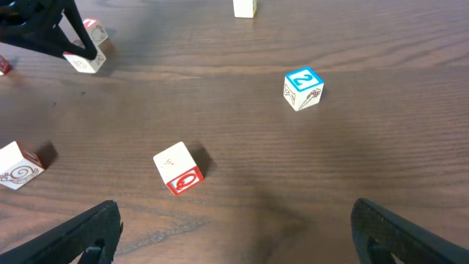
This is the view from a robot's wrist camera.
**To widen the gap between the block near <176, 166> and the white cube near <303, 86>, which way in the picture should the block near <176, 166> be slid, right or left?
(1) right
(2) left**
2

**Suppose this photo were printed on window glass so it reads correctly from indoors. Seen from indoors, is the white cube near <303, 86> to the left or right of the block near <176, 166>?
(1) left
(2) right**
2

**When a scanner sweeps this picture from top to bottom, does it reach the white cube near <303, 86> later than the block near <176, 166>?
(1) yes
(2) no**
2

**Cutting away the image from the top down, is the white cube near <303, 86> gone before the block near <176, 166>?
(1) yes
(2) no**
1

